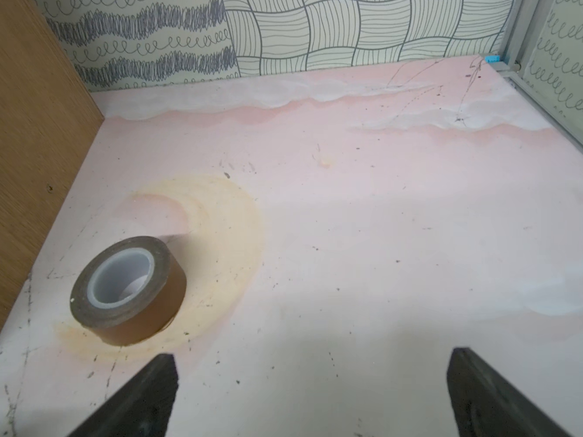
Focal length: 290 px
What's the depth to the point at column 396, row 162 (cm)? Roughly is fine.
The depth is 26 centimeters.
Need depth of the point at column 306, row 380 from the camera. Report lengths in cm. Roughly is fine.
I'd say 16 centimeters.
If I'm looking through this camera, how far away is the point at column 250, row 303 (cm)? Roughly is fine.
I'd estimate 19 centimeters.
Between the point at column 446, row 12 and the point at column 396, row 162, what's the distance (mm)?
Estimated: 267 millimeters.
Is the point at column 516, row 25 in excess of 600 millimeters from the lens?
No
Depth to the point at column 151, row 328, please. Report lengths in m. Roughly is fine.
It's roughly 0.18 meters from the lens.
